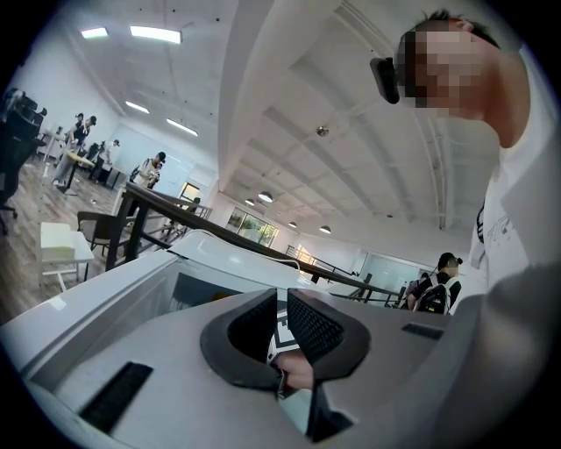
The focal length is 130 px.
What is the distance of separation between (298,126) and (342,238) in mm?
5084

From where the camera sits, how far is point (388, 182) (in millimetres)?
2847

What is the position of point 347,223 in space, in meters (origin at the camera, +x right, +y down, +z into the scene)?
(3.187, -0.048, 6.049)

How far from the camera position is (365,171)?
3.246 metres

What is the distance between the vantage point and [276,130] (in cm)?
326.8

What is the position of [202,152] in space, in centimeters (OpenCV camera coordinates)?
(-320.0, -288.7, 443.3)

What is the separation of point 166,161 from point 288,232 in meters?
6.522

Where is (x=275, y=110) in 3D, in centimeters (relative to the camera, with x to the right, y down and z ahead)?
(-15.5, -276.8, 261.3)

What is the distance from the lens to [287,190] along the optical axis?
6386 mm

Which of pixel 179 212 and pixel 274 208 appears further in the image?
pixel 274 208

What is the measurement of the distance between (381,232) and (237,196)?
22.941 ft

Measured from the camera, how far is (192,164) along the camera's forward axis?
4.468 meters

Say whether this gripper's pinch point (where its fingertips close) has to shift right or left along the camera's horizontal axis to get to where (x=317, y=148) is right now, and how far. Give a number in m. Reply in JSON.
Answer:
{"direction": "right", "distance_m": 0.989}

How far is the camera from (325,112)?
2180mm

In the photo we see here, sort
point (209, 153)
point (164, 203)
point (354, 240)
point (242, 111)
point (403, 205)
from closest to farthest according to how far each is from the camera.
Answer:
point (164, 203) → point (242, 111) → point (403, 205) → point (209, 153) → point (354, 240)

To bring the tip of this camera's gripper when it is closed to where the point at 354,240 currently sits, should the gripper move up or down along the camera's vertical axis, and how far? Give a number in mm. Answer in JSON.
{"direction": "down", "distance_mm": 698}

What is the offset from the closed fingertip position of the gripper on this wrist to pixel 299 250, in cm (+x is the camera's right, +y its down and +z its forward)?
(95.4, 141.0, 712.4)

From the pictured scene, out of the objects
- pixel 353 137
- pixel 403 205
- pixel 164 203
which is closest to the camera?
pixel 164 203

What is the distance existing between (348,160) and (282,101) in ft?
7.331

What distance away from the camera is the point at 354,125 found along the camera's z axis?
2025mm

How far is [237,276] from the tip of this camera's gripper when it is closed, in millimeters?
172

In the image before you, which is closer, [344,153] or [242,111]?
[242,111]

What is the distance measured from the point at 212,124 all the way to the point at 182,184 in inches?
99.12

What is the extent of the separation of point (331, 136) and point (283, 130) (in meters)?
1.284

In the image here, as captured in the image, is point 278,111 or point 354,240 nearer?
point 278,111

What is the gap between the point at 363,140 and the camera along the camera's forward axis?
2.189 metres

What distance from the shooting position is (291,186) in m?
6.020
